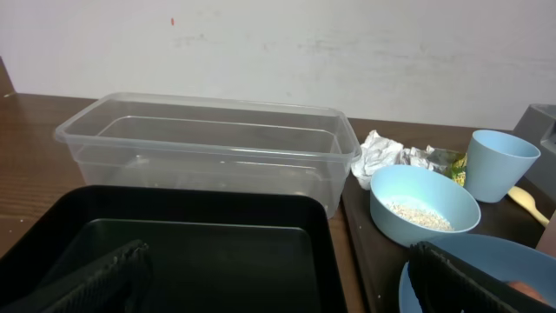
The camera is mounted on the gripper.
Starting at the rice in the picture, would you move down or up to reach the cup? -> up
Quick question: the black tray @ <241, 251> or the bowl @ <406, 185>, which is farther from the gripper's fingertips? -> the bowl
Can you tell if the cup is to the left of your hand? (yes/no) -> no
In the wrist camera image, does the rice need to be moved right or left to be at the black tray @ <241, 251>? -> left
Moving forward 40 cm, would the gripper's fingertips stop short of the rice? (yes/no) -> no
